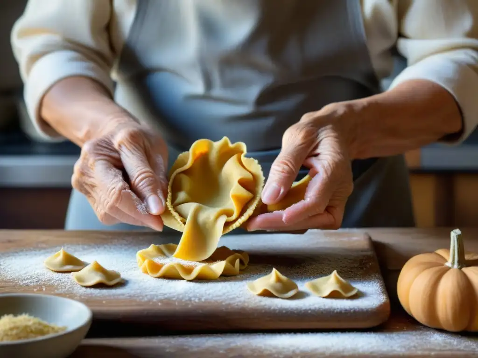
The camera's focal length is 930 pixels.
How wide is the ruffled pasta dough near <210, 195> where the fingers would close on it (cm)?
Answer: 8.2
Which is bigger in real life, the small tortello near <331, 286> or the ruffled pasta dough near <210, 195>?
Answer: ruffled pasta dough
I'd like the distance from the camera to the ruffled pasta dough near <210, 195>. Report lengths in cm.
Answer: 86.4
